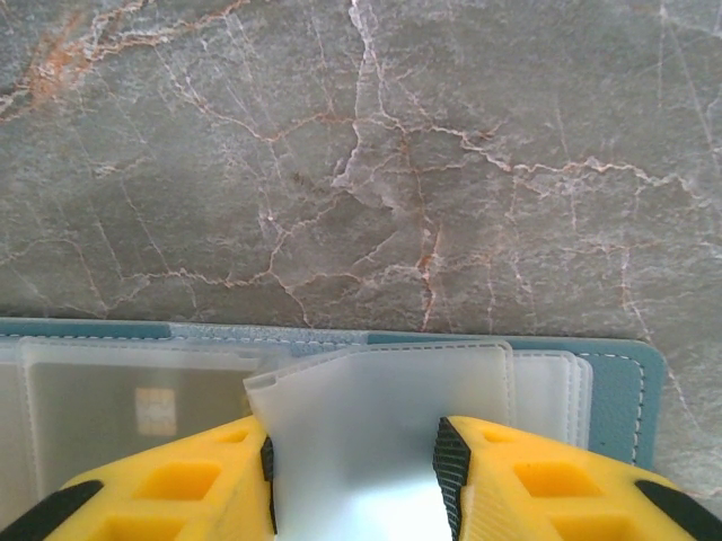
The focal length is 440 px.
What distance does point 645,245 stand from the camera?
0.085m

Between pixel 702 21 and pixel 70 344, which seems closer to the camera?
pixel 702 21

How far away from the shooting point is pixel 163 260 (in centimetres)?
9.4

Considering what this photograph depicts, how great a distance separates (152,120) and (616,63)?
89 mm

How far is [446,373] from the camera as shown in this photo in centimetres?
8.8

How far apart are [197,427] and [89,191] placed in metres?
0.056

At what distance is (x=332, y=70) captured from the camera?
84mm

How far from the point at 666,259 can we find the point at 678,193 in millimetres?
13

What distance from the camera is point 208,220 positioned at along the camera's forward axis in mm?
92

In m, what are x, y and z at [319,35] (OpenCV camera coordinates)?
(-0.009, -0.044, 0.083)

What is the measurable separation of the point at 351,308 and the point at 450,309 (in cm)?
2.1

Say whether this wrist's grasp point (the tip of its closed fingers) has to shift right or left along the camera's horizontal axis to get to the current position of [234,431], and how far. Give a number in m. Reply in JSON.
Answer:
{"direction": "left", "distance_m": 0.024}

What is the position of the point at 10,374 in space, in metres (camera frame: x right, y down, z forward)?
(-0.081, 0.025, 0.100)

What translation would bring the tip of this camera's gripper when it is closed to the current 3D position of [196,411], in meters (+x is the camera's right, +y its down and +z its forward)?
(-0.037, -0.004, 0.002)

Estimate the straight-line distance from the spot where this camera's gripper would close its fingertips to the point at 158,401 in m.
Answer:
0.046

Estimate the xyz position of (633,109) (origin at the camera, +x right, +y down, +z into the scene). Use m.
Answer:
(0.049, -0.029, 0.080)

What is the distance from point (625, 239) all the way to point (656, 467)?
1.98 inches

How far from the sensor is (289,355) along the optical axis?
0.093 metres

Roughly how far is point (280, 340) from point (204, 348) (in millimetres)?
16

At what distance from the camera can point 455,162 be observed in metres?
0.085

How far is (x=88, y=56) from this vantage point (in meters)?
0.088

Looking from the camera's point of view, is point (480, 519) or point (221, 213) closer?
point (480, 519)

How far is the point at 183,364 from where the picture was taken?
94 mm
